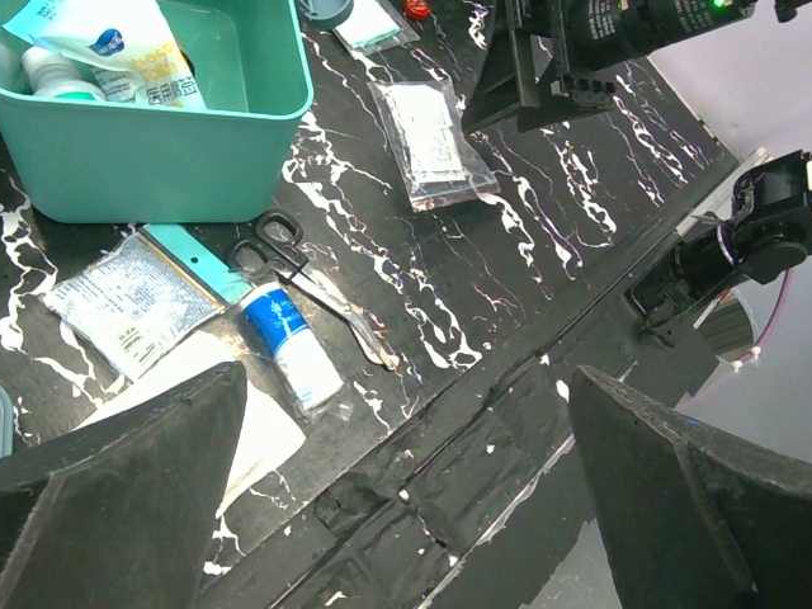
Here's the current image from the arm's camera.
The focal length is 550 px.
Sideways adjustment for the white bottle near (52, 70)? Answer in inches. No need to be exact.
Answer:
9 inches to the left
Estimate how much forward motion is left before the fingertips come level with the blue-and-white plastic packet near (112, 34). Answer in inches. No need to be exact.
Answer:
~9 inches
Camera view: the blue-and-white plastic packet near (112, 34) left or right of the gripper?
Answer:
left
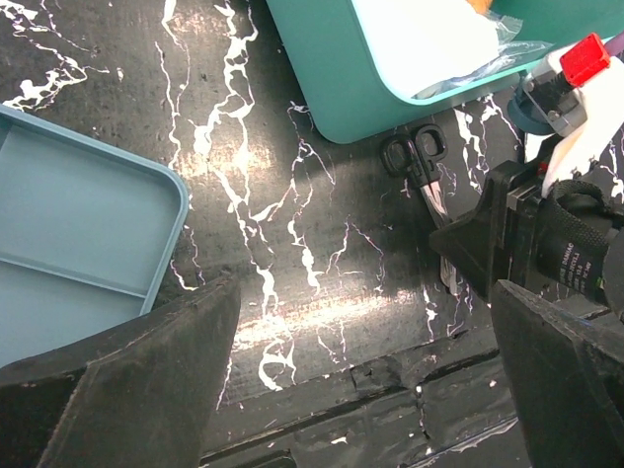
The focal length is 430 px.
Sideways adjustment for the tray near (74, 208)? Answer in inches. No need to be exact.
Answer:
7 inches to the left
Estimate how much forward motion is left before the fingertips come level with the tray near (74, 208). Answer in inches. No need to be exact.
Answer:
~4 inches
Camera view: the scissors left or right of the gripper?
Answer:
right
